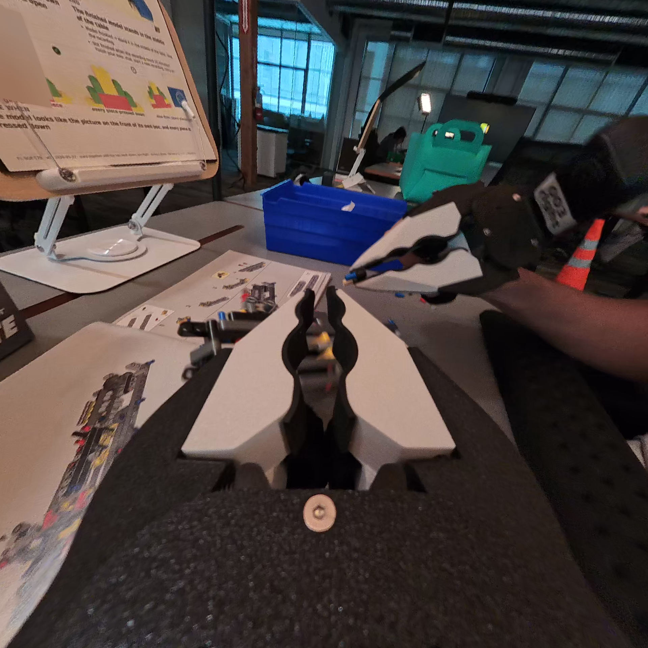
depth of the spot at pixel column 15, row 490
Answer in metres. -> approx. 0.164 m
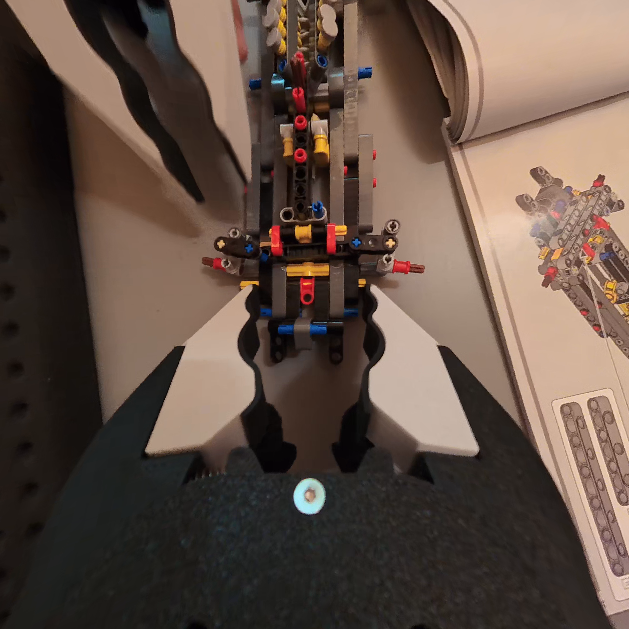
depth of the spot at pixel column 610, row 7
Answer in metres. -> approx. 0.131 m
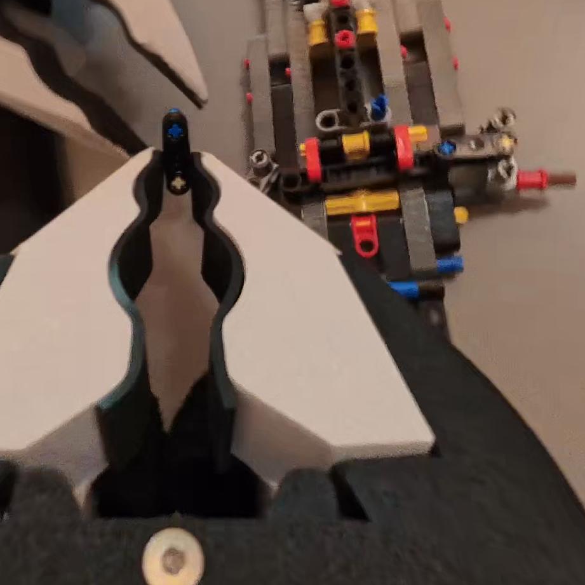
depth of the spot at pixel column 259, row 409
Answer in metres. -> approx. 0.072 m
